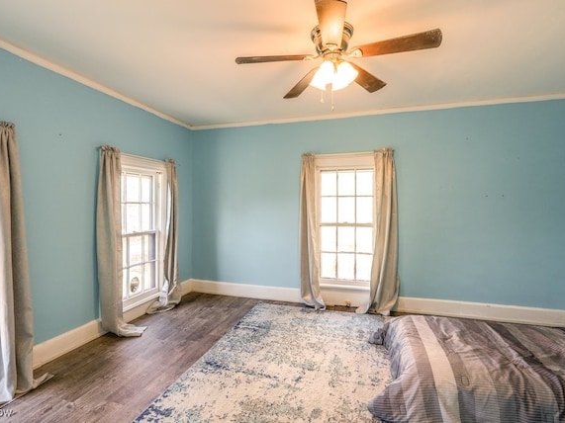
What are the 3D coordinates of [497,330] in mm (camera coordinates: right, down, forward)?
(1755, 977, 2455)

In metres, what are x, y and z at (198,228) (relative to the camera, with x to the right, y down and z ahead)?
(-1.37, 0.28, 4.70)

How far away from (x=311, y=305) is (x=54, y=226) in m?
3.09

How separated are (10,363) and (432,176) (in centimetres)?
457

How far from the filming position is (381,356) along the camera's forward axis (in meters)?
2.74

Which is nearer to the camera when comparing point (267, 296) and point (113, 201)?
point (113, 201)

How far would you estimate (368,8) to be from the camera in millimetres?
1888

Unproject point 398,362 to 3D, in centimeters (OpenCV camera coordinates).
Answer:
(87, 113, 223)

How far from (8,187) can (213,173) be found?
8.82ft

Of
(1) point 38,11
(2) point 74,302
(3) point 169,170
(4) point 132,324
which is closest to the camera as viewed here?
(1) point 38,11

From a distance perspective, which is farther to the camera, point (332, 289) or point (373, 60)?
point (332, 289)

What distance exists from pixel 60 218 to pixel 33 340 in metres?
1.04

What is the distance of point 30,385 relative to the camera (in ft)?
7.14

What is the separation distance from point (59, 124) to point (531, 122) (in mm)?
5082

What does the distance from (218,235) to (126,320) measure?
171 cm

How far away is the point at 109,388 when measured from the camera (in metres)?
2.24

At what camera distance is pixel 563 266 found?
138 inches

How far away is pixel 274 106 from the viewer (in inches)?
147

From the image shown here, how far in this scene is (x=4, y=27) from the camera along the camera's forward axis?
6.67 feet

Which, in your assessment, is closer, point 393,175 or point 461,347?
point 461,347

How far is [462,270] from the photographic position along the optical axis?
12.3 feet

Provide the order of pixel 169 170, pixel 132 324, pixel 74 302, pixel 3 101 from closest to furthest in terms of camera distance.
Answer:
pixel 3 101
pixel 74 302
pixel 132 324
pixel 169 170

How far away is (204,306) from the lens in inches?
159
